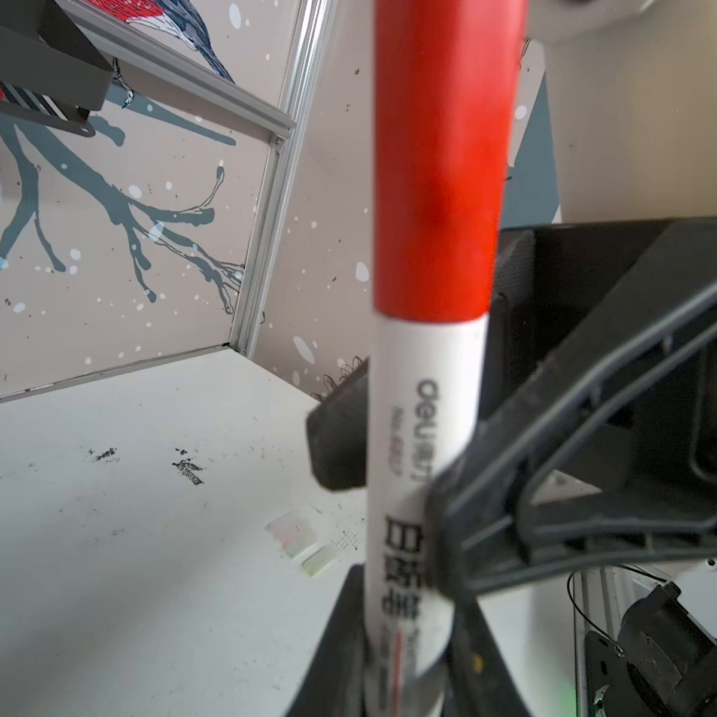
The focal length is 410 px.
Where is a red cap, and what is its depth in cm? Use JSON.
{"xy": [447, 43], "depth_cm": 4.0}
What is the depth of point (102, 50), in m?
0.470
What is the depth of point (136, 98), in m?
0.532
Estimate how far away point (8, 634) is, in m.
0.296
